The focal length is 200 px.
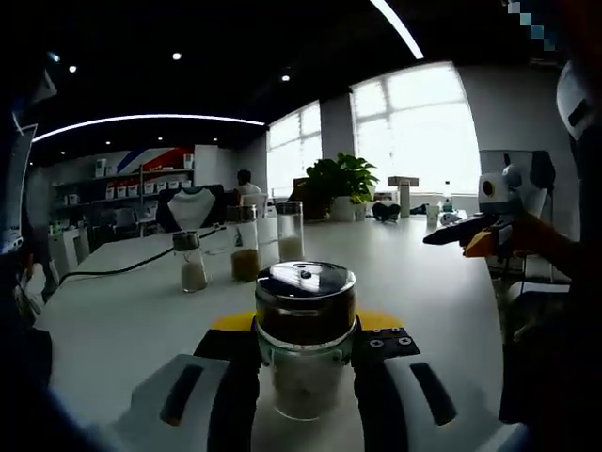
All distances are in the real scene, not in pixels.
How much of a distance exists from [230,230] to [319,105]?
3.38 metres

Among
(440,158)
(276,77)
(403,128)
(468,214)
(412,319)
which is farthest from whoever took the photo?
(276,77)

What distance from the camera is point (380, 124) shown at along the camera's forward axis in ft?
7.75

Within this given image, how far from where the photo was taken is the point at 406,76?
6.149 ft

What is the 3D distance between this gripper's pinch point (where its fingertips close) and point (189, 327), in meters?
0.15

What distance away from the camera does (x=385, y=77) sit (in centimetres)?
211.1

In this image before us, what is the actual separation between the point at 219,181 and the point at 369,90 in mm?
4063

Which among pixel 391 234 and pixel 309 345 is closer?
pixel 309 345

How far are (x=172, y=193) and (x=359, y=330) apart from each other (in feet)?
4.28

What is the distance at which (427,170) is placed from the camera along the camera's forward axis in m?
2.02

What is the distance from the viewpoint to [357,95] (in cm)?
250.9

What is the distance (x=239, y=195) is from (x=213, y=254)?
2.27 m

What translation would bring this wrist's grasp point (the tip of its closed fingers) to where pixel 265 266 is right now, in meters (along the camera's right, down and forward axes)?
(-0.082, 0.031, 0.256)

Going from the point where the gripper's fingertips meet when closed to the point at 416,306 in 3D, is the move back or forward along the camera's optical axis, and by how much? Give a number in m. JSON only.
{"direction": "forward", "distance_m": 0.076}

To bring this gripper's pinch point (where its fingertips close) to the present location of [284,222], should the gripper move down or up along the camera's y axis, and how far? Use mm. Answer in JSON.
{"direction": "up", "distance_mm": 54}

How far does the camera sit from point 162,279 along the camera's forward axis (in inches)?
11.35

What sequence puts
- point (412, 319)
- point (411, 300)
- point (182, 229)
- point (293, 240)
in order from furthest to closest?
1. point (182, 229)
2. point (293, 240)
3. point (411, 300)
4. point (412, 319)

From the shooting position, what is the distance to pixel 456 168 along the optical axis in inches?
68.49

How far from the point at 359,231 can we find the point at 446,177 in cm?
190.3

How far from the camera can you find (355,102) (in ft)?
8.41

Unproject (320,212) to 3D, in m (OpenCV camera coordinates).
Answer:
(0.069, -0.070, 1.128)

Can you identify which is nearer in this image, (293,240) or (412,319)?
(412,319)

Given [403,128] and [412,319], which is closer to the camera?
[412,319]

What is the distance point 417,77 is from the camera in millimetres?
1774

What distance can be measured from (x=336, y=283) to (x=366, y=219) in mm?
1011

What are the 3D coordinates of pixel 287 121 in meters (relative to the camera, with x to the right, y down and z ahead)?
(-0.433, -2.157, 3.712)

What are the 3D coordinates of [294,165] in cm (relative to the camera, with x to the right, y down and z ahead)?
(-25.6, -114.6, 370.4)
